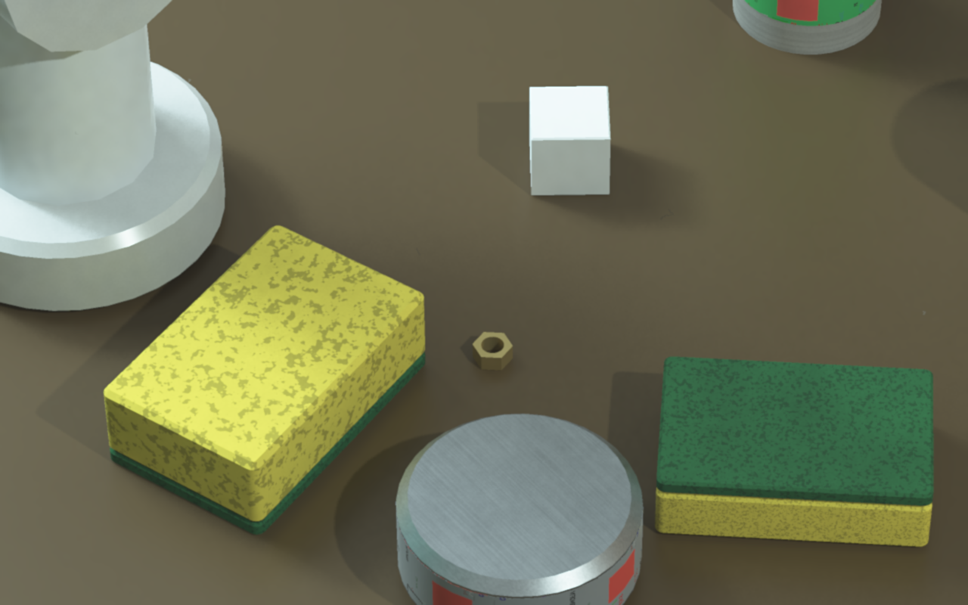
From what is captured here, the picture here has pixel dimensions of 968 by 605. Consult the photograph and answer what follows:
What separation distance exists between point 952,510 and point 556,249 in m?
0.19

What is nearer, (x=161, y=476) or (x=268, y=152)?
(x=161, y=476)

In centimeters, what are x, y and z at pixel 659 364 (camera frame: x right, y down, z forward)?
(6.5, 2.3, 145.4)

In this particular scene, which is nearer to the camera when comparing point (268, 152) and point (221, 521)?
point (221, 521)

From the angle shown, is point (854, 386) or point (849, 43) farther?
point (849, 43)

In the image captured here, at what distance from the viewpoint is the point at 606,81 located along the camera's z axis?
1.56 meters

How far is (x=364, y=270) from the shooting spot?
143.7cm

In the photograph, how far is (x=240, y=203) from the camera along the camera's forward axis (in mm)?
1516

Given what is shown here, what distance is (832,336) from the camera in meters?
1.46

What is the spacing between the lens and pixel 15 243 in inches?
57.17

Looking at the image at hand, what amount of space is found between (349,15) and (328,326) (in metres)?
0.22

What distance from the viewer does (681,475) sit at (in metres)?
1.38

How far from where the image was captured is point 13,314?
1474 millimetres

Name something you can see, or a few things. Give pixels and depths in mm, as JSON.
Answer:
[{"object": "nut", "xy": [489, 344], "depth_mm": 1457}, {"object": "sponge", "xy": [265, 378], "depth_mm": 1399}]

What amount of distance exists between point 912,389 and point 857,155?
0.16 meters

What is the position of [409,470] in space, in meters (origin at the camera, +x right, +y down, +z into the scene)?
(-0.026, 0.058, 1.372)

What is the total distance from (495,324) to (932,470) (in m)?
0.18

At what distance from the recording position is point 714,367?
1413mm
